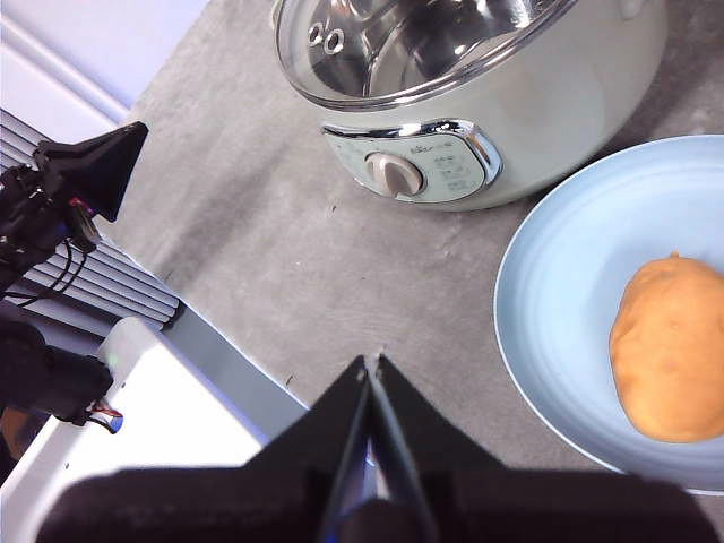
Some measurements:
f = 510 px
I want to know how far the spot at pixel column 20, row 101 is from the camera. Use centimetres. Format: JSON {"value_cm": 119.1}
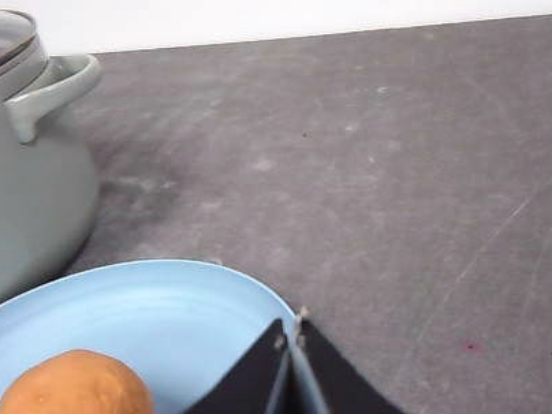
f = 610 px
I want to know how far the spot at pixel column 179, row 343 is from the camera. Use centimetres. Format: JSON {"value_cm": 31.8}
